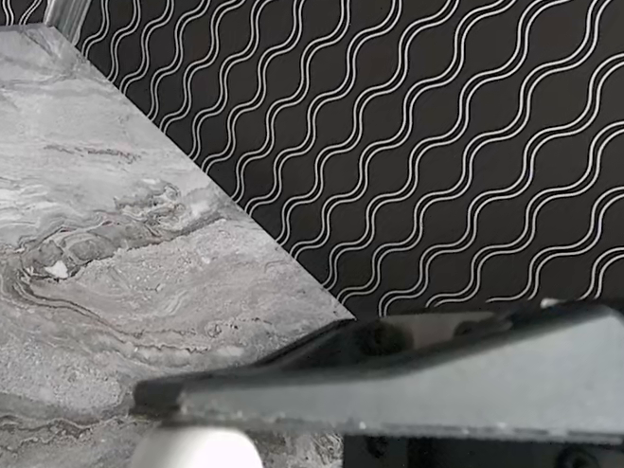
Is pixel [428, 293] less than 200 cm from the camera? Yes
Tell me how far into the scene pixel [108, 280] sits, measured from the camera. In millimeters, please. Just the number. 565
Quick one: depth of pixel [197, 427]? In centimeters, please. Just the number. 8.7
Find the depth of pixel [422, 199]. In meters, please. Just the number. 0.757
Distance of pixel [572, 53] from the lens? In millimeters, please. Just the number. 661
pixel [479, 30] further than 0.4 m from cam Yes
